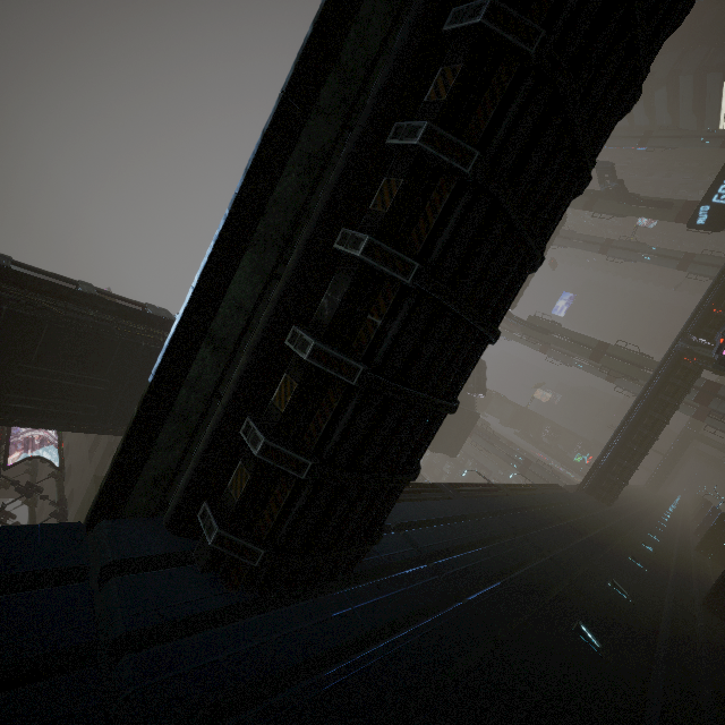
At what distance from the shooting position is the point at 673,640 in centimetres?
1038

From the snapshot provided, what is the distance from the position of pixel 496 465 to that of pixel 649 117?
205 feet

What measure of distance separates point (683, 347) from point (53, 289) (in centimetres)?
3618

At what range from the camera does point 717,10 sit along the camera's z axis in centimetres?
4738

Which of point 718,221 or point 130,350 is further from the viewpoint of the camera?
point 718,221

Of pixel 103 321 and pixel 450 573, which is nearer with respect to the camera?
pixel 450 573

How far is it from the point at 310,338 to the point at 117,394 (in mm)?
14525

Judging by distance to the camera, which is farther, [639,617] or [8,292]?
[8,292]

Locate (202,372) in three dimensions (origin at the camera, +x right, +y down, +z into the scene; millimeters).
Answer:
(-2240, 135, 5066)

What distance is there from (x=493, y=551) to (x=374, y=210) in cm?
960

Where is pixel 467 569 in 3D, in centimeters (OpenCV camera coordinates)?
(241, 476, 834)

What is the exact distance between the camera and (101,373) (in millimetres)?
14367

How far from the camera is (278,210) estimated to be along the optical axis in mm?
4750

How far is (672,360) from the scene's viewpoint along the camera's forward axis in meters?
25.4

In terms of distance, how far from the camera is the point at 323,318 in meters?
4.40

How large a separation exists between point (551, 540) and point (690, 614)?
6.01 metres

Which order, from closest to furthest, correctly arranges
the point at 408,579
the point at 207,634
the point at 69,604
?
the point at 69,604 < the point at 207,634 < the point at 408,579

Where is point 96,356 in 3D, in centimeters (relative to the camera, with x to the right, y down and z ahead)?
(-1027, -24, 1402)

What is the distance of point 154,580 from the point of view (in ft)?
14.5

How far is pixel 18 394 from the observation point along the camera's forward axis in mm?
13039

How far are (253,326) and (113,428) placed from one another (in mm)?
14140

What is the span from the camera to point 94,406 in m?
14.7

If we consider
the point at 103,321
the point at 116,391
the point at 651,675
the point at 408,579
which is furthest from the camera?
the point at 116,391
